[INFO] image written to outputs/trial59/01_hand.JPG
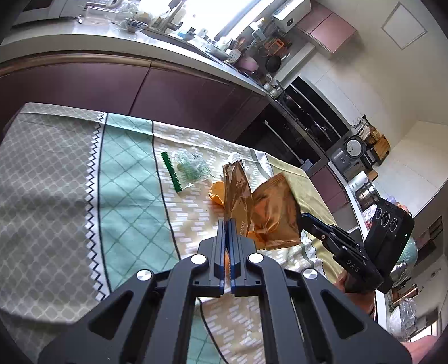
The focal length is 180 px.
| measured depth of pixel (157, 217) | 18.8 centimeters. |
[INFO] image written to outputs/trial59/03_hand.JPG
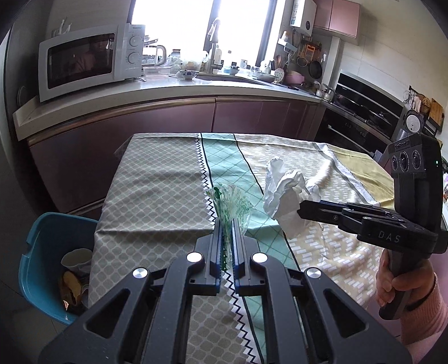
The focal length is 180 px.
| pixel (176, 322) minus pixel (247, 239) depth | -5.8 centimeters. |
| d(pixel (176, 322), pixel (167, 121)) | 62.2 centimeters. |
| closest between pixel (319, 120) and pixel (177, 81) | Pixel (177, 81). |
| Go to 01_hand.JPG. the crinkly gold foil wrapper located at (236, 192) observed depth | 14.7 centimeters. |
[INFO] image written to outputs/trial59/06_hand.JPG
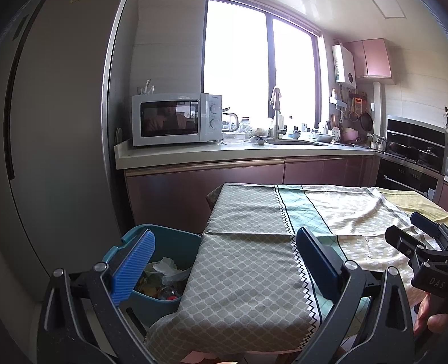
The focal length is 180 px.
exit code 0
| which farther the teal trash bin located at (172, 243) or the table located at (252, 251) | The teal trash bin. |
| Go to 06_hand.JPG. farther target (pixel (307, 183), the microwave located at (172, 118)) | Pixel (307, 183). |
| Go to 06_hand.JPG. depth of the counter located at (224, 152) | 69.6 centimeters. |
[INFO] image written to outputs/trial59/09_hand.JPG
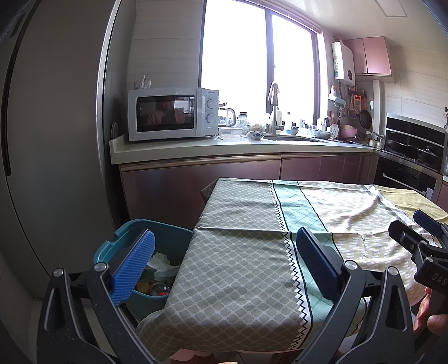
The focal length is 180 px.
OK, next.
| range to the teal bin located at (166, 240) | 39.2 centimeters. |
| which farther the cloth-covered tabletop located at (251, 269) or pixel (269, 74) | Pixel (269, 74). |
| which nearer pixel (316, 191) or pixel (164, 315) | Pixel (164, 315). |
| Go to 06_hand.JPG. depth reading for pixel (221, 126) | 87.6 centimeters. |
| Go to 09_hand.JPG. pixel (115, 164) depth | 58.2 centimeters. |
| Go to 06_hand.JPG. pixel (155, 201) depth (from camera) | 65.0 centimeters. |
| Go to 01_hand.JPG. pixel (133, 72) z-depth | 39.7 centimeters. |
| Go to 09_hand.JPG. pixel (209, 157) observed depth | 68.9 centimeters. |
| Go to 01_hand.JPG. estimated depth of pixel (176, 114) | 77.5 centimeters. |
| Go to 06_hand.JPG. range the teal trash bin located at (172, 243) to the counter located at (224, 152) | 42.0 centimeters. |
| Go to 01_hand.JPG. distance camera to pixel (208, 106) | 96.1 centimeters. |
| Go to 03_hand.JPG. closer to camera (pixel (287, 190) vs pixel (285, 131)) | Pixel (287, 190). |
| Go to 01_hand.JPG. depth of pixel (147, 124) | 26.3 centimeters. |
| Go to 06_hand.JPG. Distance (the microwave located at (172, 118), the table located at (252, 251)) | 70.5 centimeters. |
